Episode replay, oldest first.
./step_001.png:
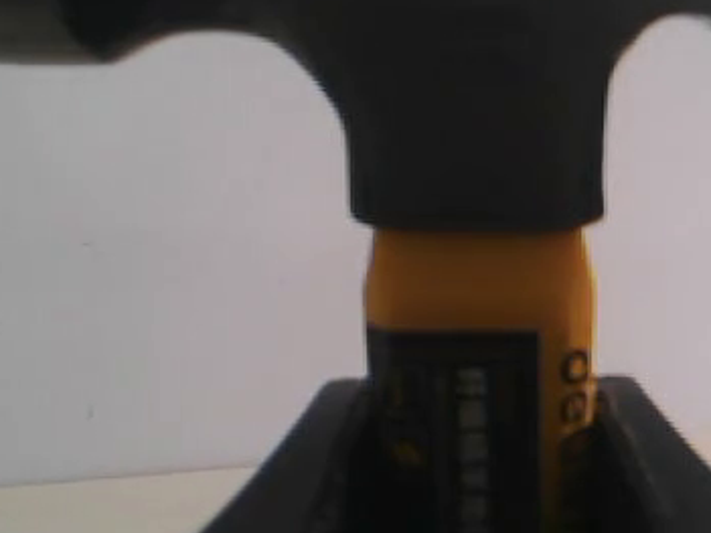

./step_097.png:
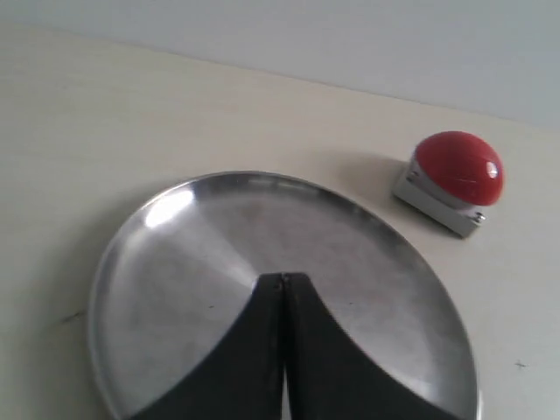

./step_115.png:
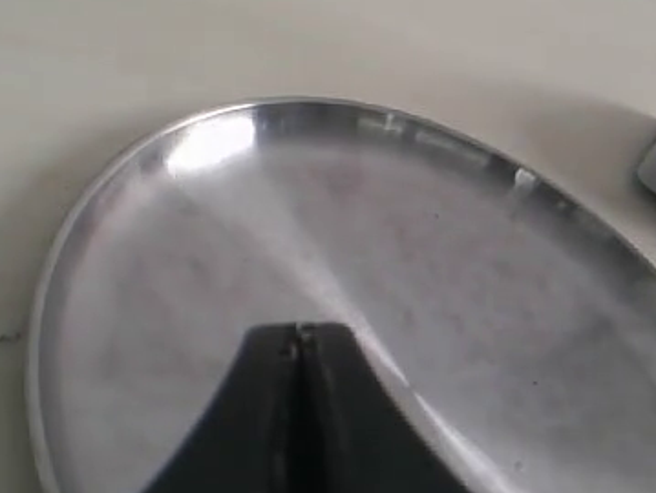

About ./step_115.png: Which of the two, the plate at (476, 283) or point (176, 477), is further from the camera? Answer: The plate at (476, 283).
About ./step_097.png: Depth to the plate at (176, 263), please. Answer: 0.302 m.
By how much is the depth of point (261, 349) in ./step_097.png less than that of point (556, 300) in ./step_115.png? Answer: 0.291 m.
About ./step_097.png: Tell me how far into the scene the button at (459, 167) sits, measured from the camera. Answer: 0.390 m.
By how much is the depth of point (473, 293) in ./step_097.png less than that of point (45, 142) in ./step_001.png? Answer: 0.100 m.
